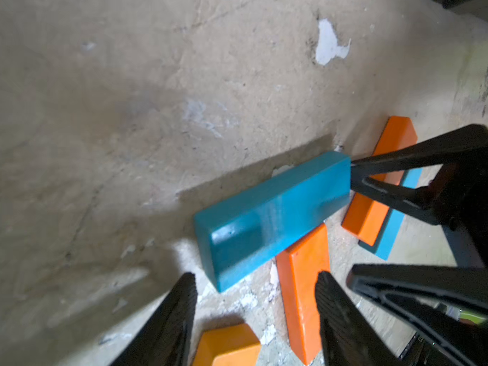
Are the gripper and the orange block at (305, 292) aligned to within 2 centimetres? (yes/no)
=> No.
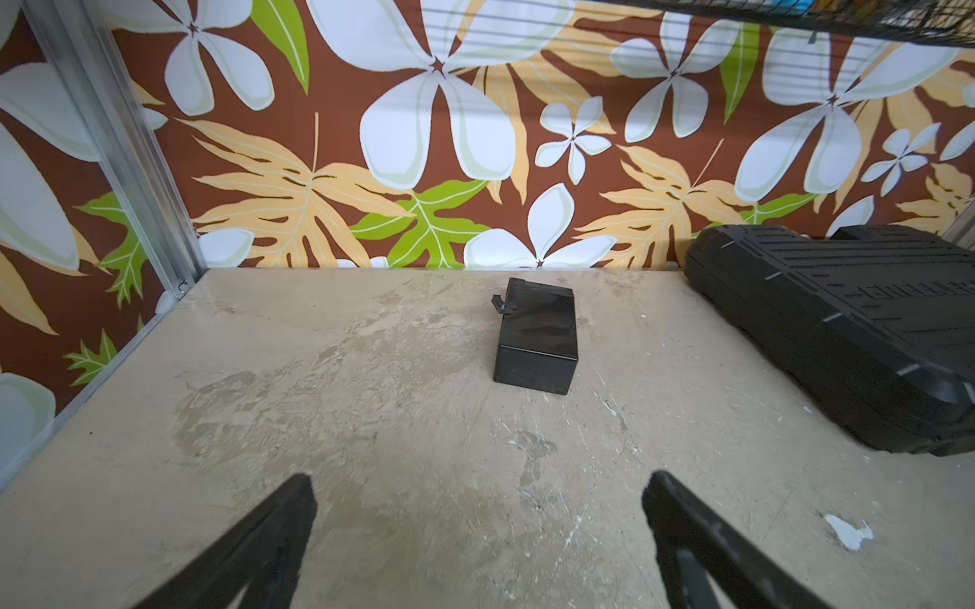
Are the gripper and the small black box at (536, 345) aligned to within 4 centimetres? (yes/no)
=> No.
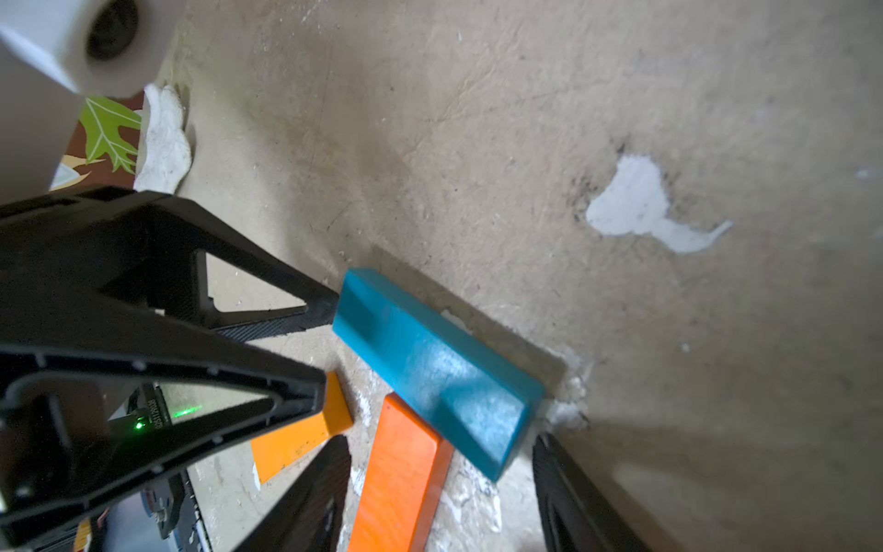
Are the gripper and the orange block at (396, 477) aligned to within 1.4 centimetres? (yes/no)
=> No.
